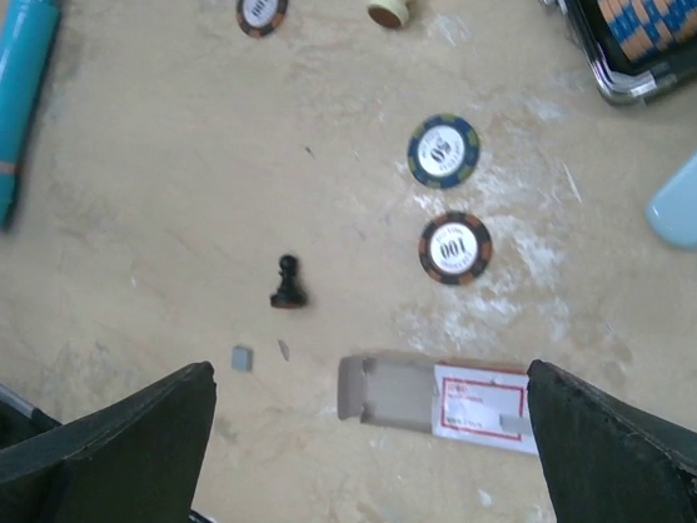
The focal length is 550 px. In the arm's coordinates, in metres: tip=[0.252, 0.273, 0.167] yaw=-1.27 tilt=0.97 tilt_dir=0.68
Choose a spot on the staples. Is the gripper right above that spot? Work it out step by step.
Staples: pixel (243, 358)
Where the gripper would land: (503, 375)
Offset right in the image ≈ -0.173 m
Offset up in the image ≈ 0.006 m
Image right, in the arm's axes = (cos(yaw), sin(yaw)) = (cos(-1.27), sin(-1.27)) = (0.296, -0.955)
Image up, in the arm's axes = (-sin(yaw), cos(yaw)) = (0.955, 0.296)
Move = offset right × image right + offset up × image up = -0.173 × (0.296, -0.955) + 0.006 × (0.955, 0.296) = (-0.045, 0.167) m
Goal = tip + move = (0.252, 0.273) + (-0.045, 0.167) = (0.207, 0.440) m
Distance to move = √((-0.045)² + 0.167²) = 0.173 m
Lined up (within 0.02 m)? 0.173 ≥ 0.02, so no
